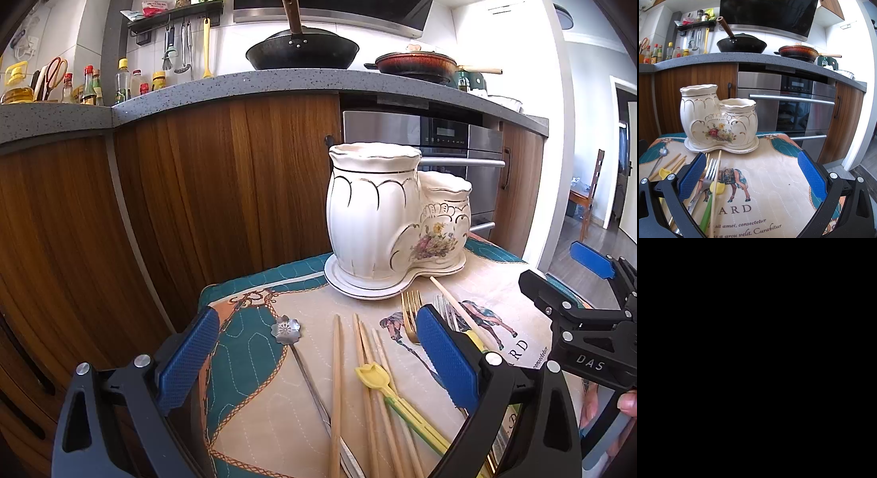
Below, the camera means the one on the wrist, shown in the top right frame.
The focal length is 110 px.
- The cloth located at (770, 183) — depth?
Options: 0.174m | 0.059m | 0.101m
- 0.174m
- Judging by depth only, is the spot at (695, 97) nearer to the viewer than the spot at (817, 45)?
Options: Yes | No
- Yes
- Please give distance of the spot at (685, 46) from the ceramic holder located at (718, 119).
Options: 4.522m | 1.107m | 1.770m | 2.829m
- 1.107m
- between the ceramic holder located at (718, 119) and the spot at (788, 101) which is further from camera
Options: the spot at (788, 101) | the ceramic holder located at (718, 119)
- the spot at (788, 101)
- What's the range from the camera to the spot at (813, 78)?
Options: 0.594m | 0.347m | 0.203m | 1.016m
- 0.594m
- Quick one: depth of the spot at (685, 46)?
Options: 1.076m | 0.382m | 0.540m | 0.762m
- 0.762m
